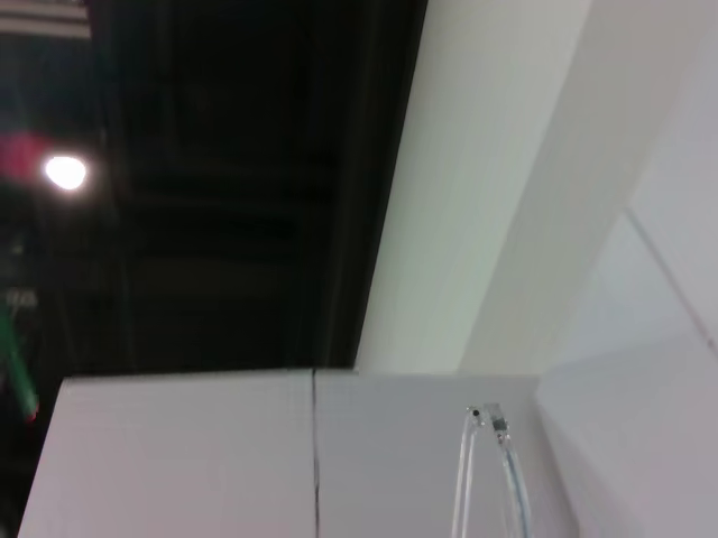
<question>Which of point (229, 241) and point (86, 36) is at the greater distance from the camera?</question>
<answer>Point (229, 241)</answer>
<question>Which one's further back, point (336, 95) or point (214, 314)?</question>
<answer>Point (214, 314)</answer>
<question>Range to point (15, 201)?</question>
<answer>4.11 meters</answer>
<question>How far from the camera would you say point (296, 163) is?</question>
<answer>4.08 meters</answer>
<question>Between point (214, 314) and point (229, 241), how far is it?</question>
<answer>0.61 meters</answer>
